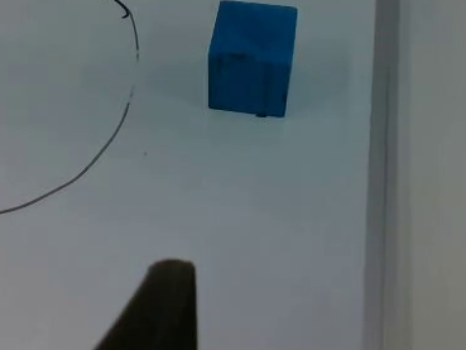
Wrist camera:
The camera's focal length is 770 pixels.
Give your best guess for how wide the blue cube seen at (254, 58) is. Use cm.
About 4.9 centimetres, judging by the image.
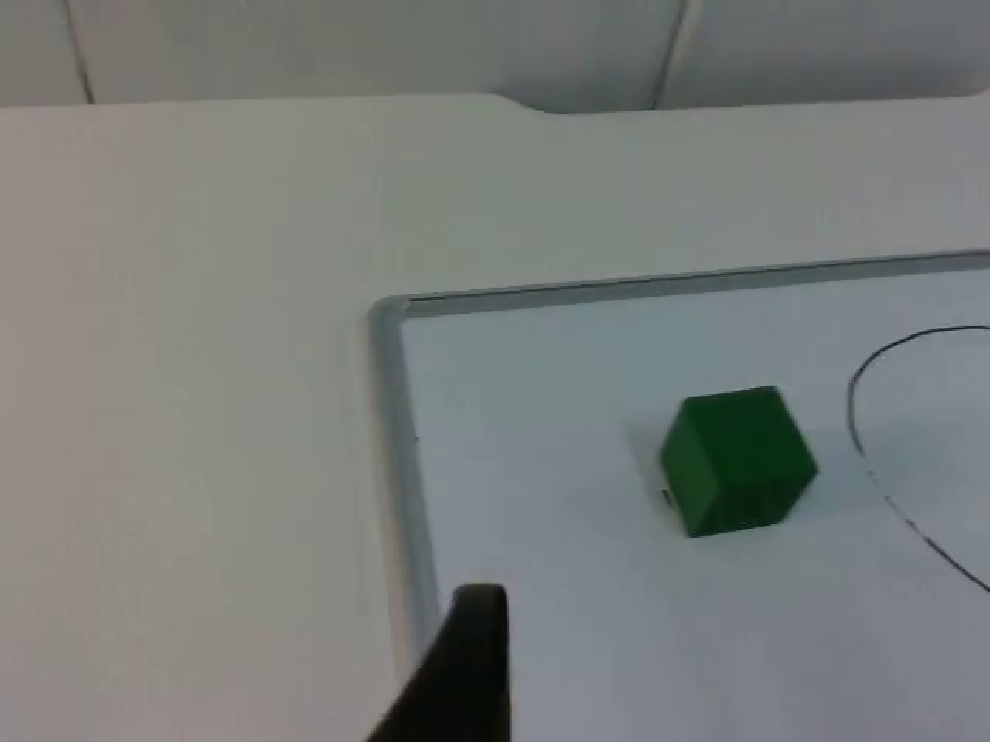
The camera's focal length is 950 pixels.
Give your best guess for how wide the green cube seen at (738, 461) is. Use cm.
About 7.1 centimetres, judging by the image.
